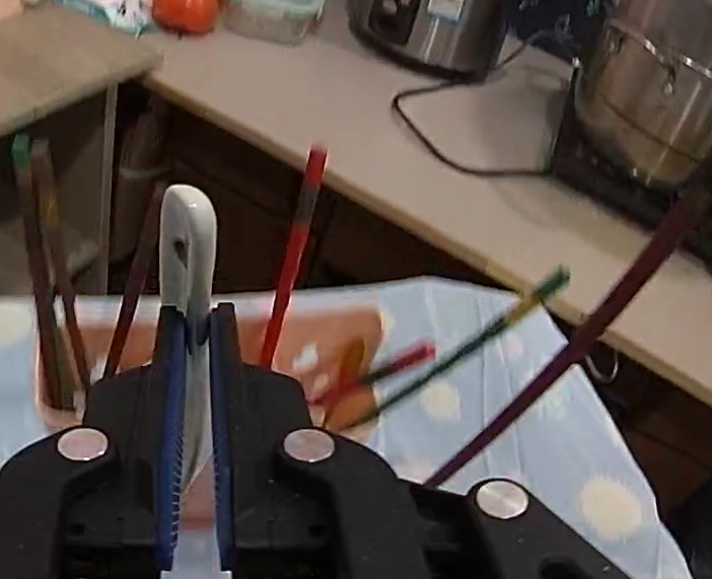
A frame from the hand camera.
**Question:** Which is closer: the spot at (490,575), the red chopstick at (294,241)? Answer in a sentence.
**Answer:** The spot at (490,575) sits closer.

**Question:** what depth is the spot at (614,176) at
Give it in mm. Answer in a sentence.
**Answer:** That's 735 mm.

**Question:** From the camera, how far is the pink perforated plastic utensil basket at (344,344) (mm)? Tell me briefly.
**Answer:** Estimated at 377 mm.

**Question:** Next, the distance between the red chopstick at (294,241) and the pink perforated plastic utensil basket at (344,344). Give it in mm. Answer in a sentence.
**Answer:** They're about 87 mm apart.

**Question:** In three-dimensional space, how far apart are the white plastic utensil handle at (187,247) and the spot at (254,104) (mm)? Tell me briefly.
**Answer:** About 640 mm, straight-line.

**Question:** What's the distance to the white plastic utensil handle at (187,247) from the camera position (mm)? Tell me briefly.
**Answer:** Approximately 110 mm.

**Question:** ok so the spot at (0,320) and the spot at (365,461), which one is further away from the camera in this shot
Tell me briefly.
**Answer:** Probably the spot at (0,320).

